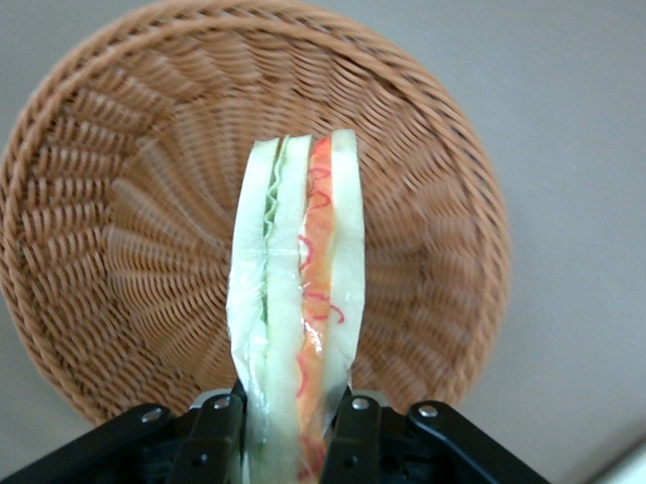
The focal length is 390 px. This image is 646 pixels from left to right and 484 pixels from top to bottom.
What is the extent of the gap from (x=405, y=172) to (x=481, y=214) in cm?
5.6

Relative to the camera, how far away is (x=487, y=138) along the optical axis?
0.810ft

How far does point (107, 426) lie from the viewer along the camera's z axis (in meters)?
0.106

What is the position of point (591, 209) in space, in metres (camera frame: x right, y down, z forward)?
(0.173, -0.025, 0.252)

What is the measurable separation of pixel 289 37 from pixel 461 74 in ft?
0.361

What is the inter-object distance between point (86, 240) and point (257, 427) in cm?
21.0

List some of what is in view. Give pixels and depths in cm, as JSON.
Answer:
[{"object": "sandwich", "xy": [296, 303], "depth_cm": 12.6}, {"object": "basket", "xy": [121, 262], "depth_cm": 26.8}]

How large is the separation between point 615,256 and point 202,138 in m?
0.282

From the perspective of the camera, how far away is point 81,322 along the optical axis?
26.2 cm

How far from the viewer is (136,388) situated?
27.2 cm

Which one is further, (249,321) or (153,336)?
(153,336)

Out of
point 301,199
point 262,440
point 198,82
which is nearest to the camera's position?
point 262,440

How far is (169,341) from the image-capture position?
28.1cm

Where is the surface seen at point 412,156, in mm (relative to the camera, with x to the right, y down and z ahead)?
(50, -53, 227)

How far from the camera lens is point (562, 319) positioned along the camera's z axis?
0.272 meters

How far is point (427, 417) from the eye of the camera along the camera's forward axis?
0.107 meters

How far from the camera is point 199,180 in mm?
255

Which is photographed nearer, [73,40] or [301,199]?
[301,199]
